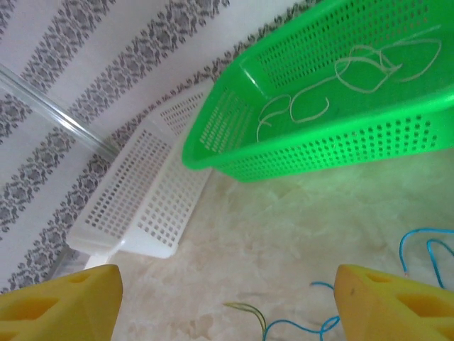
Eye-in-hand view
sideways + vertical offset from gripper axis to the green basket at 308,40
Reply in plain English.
127 millimeters to the right and 70 millimeters up, roughly.
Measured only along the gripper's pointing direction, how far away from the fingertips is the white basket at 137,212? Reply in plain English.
That'd be 251 millimeters.
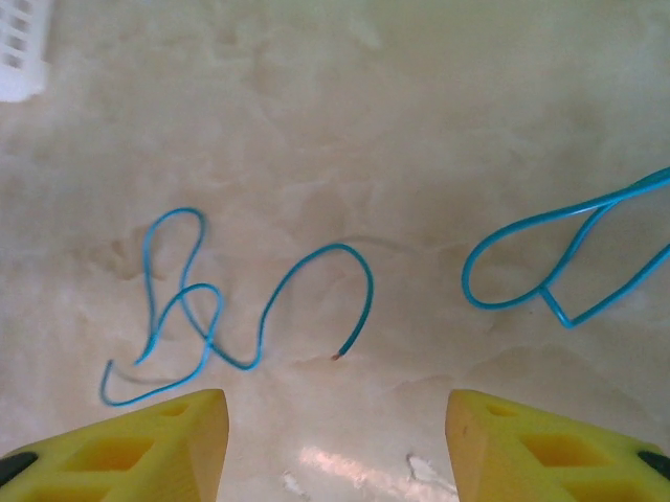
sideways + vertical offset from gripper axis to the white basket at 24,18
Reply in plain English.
175 millimeters to the left and 93 millimeters up, roughly.
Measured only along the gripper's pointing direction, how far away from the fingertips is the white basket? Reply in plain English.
That'd be 198 millimeters.
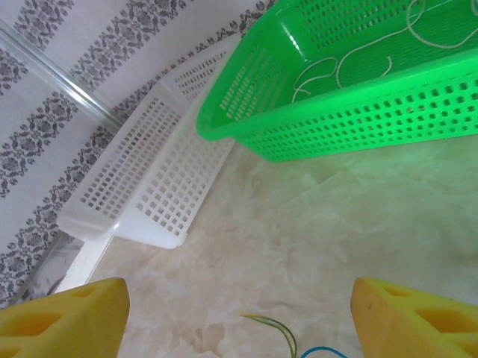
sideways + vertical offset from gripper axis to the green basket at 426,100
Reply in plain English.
123 millimeters to the right and 38 millimeters up, roughly.
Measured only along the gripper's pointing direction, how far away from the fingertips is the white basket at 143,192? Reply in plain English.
That'd be 216 millimeters.
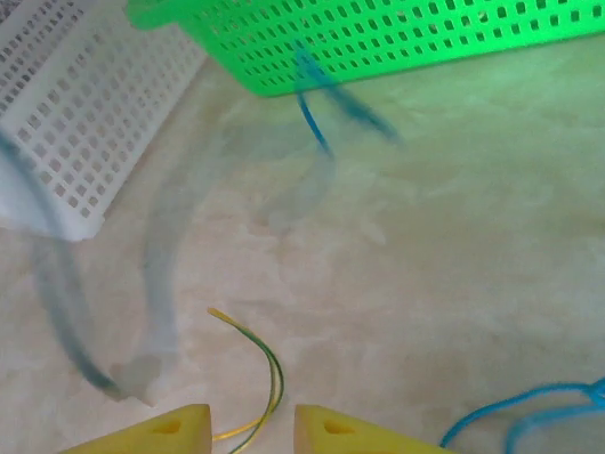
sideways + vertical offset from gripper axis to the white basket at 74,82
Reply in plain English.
112 millimeters to the left and 49 millimeters up, roughly.
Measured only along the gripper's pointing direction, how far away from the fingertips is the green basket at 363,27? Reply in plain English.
That'd be 181 millimeters.
